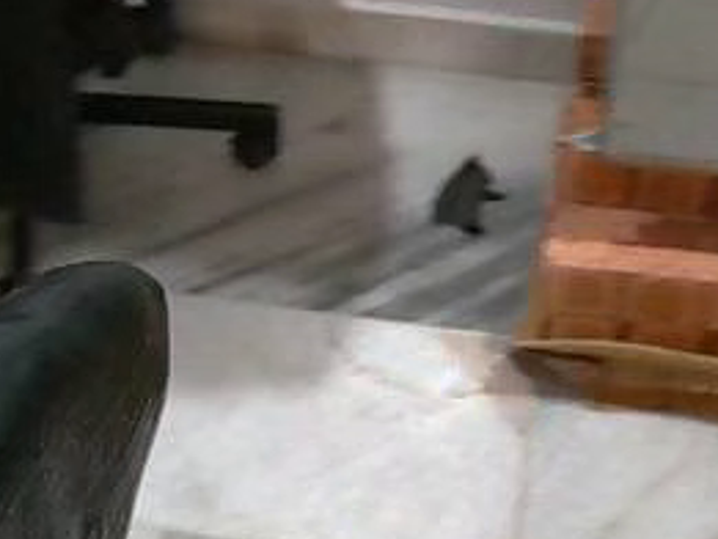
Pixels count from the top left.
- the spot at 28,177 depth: 39 in
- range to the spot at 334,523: 38 in
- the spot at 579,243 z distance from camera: 40 in
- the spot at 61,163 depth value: 39 in
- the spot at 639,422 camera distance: 40 in
